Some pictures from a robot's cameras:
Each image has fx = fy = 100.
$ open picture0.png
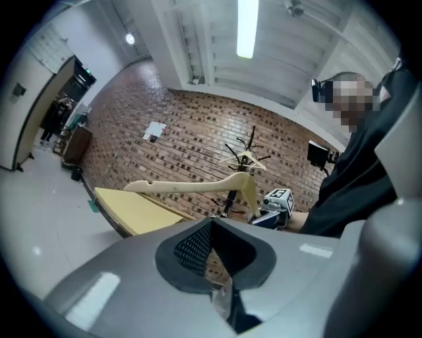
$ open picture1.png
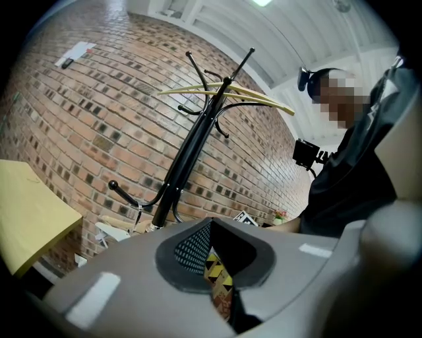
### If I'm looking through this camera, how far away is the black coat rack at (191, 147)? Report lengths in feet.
0.9 ft.

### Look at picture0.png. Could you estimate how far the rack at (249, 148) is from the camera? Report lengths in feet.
2.7 ft.

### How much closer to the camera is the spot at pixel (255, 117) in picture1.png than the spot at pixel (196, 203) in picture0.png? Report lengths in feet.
0.6 ft.

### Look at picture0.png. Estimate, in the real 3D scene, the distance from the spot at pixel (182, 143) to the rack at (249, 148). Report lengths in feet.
2.6 ft.

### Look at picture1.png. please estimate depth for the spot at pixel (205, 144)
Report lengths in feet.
1.9 ft.

